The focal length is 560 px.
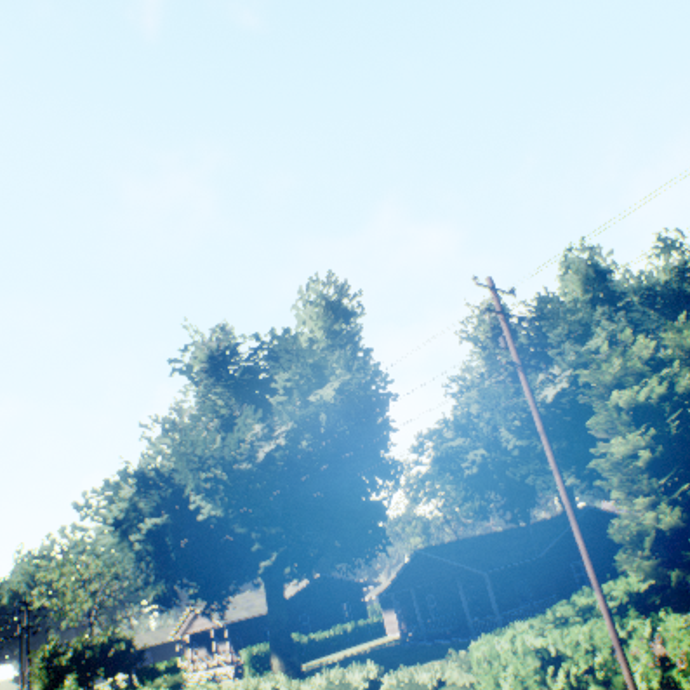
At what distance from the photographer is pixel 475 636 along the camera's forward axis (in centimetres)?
3015

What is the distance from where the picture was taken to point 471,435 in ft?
155

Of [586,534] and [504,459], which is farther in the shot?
[504,459]

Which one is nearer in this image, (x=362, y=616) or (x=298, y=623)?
(x=298, y=623)

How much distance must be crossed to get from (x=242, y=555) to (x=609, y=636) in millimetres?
22093

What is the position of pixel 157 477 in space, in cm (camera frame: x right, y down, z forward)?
(-1120, 822, 3373)

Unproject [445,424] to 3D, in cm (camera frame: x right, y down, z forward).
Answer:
(920, 754, 4917)

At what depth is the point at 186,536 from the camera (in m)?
30.9

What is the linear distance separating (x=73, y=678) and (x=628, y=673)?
199ft

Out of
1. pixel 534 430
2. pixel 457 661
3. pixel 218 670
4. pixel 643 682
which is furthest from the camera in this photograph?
pixel 218 670

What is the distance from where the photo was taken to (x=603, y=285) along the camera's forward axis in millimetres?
46151

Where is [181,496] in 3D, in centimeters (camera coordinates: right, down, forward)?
(-965, 927, 3320)

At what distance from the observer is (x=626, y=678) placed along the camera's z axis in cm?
1226

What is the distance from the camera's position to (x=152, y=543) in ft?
101

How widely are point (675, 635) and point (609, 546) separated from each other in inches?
1024

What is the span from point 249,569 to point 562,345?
30408mm

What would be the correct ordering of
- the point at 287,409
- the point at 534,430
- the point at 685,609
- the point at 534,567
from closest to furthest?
1. the point at 685,609
2. the point at 287,409
3. the point at 534,567
4. the point at 534,430

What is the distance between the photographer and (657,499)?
2292cm

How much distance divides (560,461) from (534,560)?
12.7 m

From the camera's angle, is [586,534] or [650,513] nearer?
[650,513]

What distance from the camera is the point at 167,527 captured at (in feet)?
105

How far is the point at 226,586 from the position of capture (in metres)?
37.5

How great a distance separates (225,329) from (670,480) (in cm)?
2866
